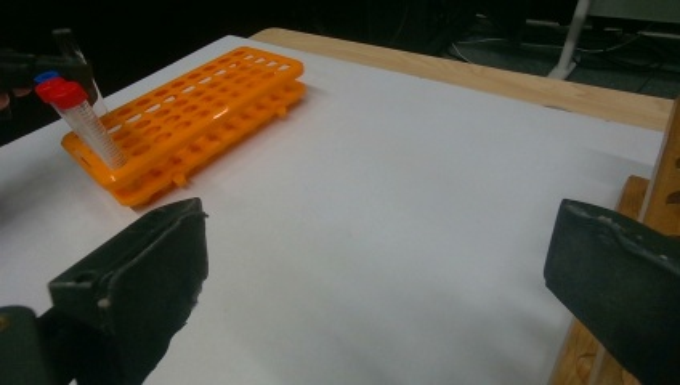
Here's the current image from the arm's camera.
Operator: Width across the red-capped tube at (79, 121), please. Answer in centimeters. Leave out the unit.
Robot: 2.3
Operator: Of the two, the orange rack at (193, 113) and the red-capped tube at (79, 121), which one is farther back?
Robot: orange rack
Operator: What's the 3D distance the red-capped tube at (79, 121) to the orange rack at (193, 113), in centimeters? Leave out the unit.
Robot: 10.5
